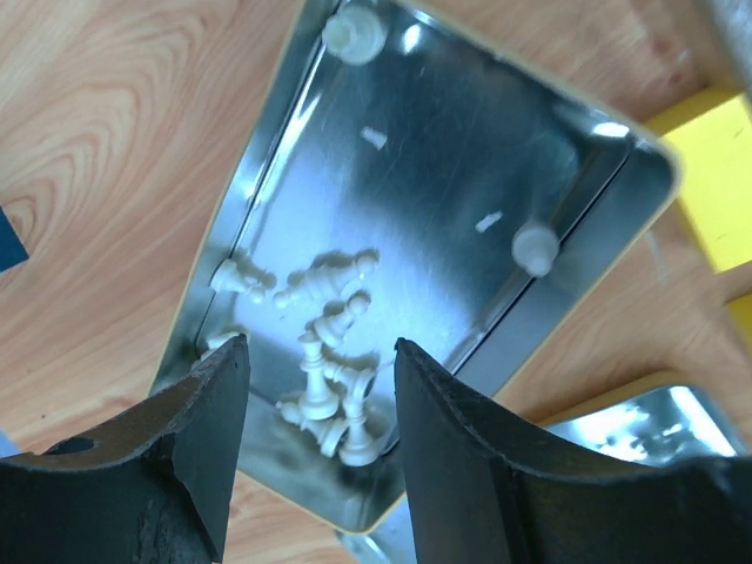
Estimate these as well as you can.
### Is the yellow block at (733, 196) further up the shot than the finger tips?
Yes.

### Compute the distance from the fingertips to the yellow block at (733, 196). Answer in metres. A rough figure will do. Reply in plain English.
Distance from the fingertips to the yellow block at (733, 196): 0.13 m.

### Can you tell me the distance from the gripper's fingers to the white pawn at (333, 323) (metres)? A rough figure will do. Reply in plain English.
The distance separating the white pawn at (333, 323) from the fingertips is 0.09 m.

